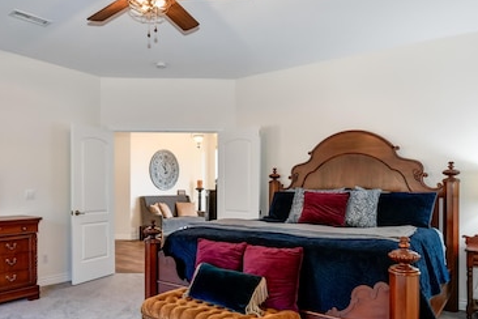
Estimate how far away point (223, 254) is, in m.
3.014
